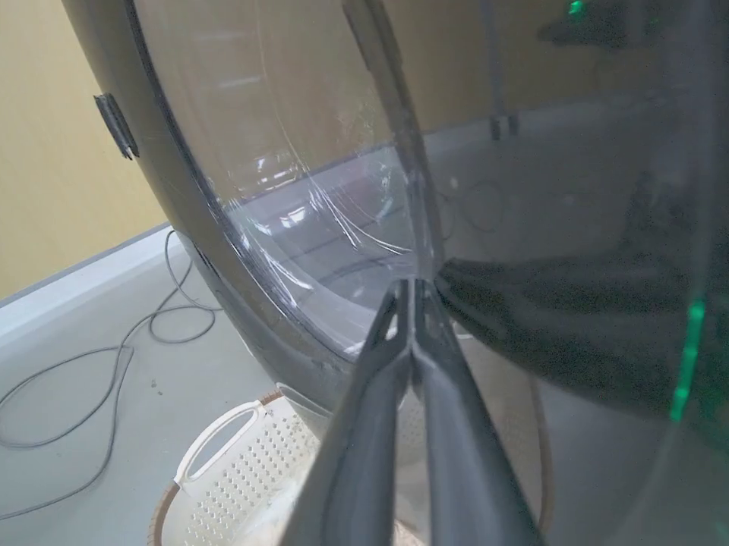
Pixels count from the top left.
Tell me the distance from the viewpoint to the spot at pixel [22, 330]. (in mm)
The spot at pixel [22, 330] sits about 929 mm away.

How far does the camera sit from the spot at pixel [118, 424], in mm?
That's 689 mm.

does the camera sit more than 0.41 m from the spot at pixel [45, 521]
yes

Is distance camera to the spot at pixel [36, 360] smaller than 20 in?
no

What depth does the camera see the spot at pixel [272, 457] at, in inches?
Close to 20.6 in.

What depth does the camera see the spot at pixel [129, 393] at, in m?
The depth is 0.738 m.

